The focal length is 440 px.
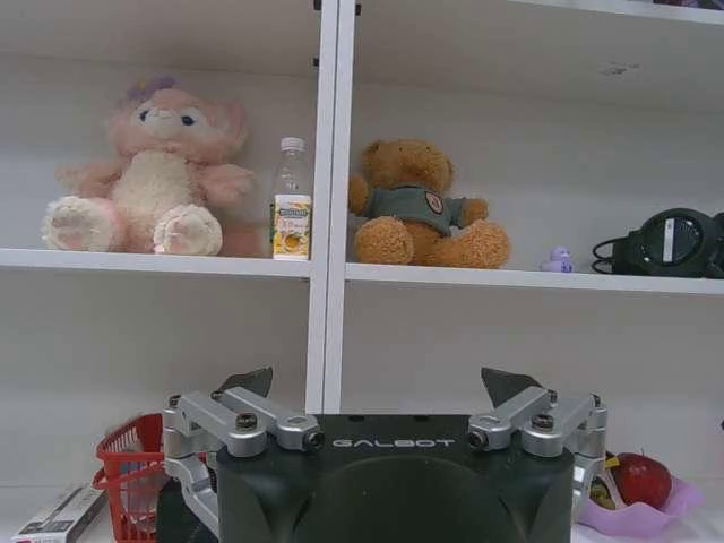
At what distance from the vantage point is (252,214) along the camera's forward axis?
68.4cm

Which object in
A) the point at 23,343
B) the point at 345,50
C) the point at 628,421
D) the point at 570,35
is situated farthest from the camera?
the point at 628,421

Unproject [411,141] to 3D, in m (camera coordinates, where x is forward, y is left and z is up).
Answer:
(0.667, -0.082, 0.201)

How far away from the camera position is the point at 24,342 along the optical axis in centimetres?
67.3

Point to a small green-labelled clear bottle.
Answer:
[292, 199]

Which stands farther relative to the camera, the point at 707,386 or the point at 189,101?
the point at 707,386

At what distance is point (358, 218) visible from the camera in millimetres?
681

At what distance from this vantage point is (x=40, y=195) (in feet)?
2.24

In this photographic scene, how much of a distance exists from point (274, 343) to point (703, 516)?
0.69 meters

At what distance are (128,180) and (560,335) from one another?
71.6 centimetres

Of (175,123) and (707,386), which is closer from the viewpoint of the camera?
(175,123)

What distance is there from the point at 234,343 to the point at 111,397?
8.09 inches

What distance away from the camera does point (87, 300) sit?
0.69m

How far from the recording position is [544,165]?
77.8 centimetres

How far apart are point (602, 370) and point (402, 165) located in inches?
19.85

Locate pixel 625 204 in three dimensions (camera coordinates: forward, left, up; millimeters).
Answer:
(792, -485, 128)

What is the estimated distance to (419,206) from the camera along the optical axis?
62.4 centimetres

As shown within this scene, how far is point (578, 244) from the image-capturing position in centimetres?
78.2
